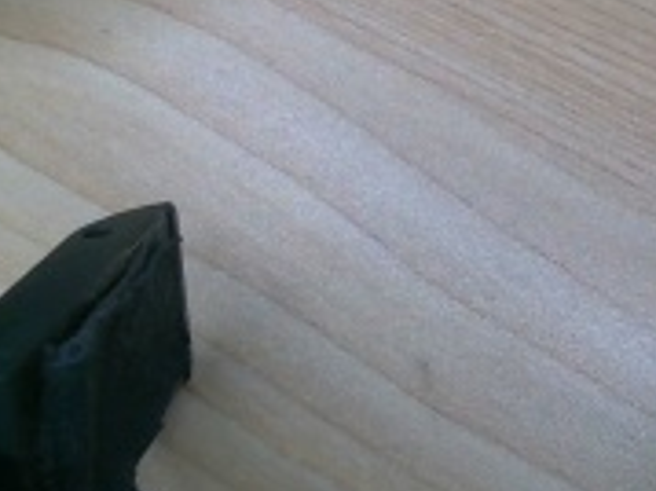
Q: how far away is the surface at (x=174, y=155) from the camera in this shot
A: 12.1 cm
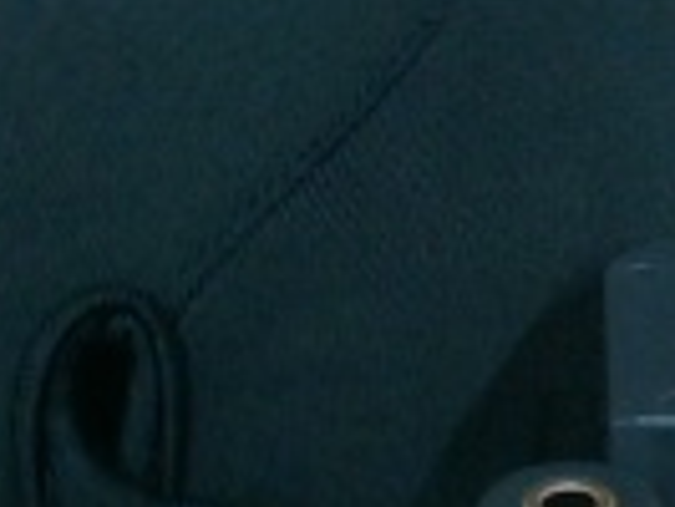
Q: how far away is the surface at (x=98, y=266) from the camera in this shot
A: 11.2 cm
